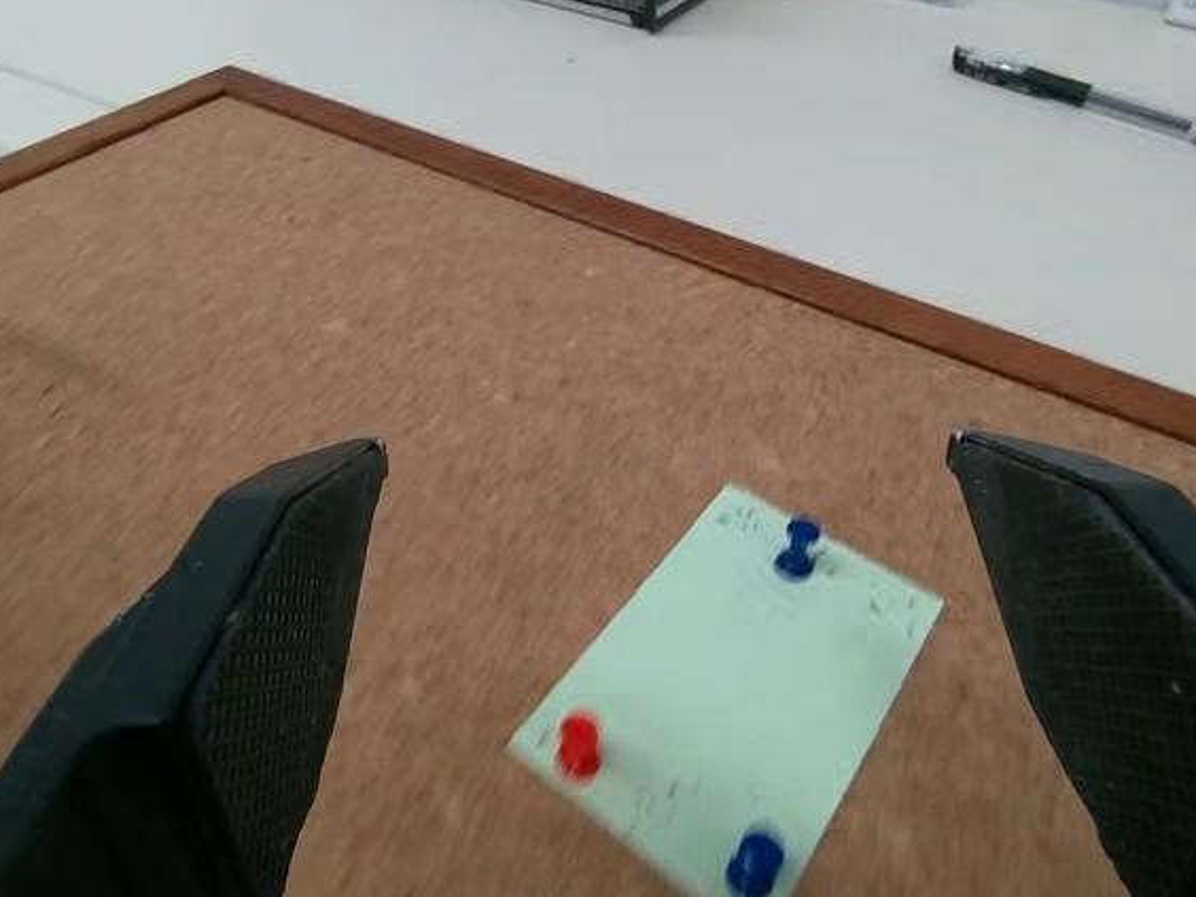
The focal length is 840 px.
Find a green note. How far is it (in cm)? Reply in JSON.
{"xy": [728, 713], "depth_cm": 14.9}
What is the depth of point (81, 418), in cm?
19.7
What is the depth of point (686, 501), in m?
0.184
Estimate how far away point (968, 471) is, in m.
0.099
